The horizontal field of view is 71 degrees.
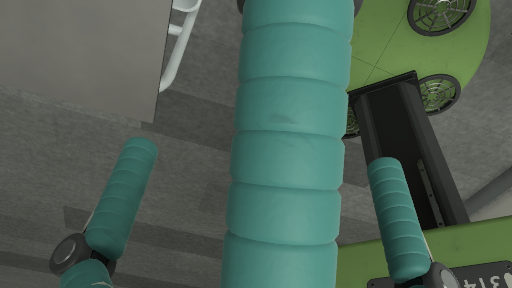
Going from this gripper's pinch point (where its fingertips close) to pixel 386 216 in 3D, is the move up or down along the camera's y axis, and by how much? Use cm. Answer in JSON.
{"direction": "down", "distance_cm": 4.1}

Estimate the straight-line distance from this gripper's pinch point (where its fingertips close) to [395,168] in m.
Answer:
0.057

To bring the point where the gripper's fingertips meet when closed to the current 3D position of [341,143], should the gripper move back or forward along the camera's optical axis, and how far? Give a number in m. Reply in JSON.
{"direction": "back", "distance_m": 0.088}

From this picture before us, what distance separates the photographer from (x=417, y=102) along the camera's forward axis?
0.846 metres

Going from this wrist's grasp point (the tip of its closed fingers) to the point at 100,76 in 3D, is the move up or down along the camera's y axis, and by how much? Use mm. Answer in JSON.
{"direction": "up", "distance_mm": 71}

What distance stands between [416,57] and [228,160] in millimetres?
885

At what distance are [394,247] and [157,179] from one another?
64.06 inches

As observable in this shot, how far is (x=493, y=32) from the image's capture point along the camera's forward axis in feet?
3.478

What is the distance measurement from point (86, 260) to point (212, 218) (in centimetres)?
181.1

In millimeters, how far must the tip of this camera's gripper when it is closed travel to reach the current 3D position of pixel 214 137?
1325

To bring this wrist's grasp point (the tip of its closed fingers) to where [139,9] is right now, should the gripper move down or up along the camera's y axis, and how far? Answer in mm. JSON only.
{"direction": "up", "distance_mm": 131}

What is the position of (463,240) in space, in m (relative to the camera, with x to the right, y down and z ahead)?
(0.240, 0.112, 0.419)

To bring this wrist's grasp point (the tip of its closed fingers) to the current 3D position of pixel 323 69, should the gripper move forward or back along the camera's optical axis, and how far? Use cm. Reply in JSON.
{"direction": "back", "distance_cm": 9.1}

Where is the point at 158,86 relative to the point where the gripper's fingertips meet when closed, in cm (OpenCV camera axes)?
(-13.1, -5.9, 34.0)

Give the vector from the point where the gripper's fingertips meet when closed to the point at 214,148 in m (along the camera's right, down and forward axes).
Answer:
(-0.176, 0.034, 1.360)

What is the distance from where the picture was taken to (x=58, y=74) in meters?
0.465

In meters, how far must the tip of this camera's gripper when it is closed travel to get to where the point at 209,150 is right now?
1.386

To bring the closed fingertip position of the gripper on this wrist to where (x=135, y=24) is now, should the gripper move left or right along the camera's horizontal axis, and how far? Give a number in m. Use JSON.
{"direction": "left", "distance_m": 0.140}

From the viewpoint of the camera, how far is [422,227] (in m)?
0.639

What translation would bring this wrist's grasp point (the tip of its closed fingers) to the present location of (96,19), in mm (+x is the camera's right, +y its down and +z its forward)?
(-184, -124, 276)
